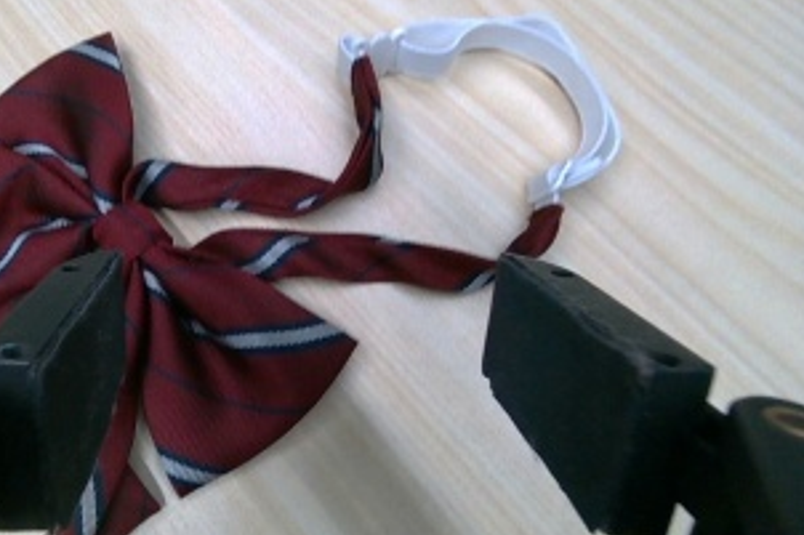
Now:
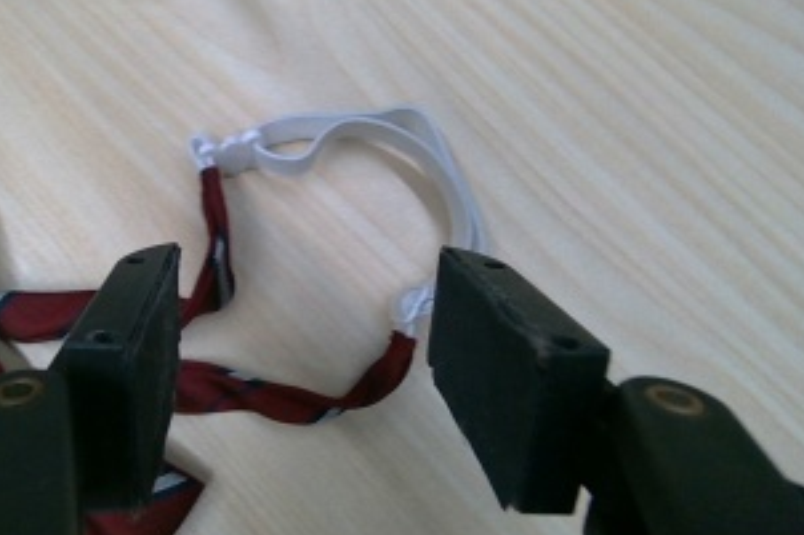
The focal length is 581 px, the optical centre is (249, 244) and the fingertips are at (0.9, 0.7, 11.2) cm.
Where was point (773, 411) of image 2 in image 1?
out of view
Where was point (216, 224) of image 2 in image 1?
[369, 107]
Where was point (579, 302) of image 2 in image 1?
[709, 196]
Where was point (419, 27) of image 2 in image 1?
out of view
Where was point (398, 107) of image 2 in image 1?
[527, 19]
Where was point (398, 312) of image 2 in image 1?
[540, 187]
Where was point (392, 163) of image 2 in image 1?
[520, 72]
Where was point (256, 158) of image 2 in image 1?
[399, 58]
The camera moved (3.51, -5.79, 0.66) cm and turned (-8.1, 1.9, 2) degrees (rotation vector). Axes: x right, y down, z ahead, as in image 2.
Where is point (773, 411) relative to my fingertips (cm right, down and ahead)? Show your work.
In image 1: out of view, so can't triangulate
Depth: about 15.4 cm
Right of the camera = (x - centre x) * depth / focal length = (773 - 249) * 15.4 / 581 = 13.9 cm
Down from the camera = (y - centre y) * depth / focal length = (411 - 244) * 15.4 / 581 = 4.4 cm
From the fingertips = (right, down, depth) - fingertips = (13.9, 4.4, 15.4) - (0.9, 0.7, 11.2) = (13.0, 3.7, 4.2) cm
If I closed now, would that point be between the fingertips? no
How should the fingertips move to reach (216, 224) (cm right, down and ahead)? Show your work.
In image 1: (369, 107)
Lens distortion: small
Corrected for the turn = (369, 107) rotated by (8.1, -1.9, -2) degrees = (347, 14)
Shift in y = 14 - 224 = -210 px
Pixels from centre = 14 - 244 = -230 px
Depth = (focal length * move down - pixels from centre * move ahead) / shift = (581 * (-5.79) - (-230) * 0.66) / (-210) = (-3363.99 - (-151.8)) / (-210) = -3212.19 / (-210) = 15.3 cm
Right of the camera = (x - centre x) * depth / focal length = (216 - 249) * 15.3 / 581 = -0.9 cm
Down from the camera = (y - centre y) * depth / focal length = (224 - 244) * 15.3 / 581 = -0.5 cm
From the fingertips = (right, down, depth) - fingertips = (-0.9, -0.5, 15.3) - (0.9, 0.7, 11.2) = (-1.8, -1.2, 4.1) cm
If I closed now, would that point be between the fingertips? no
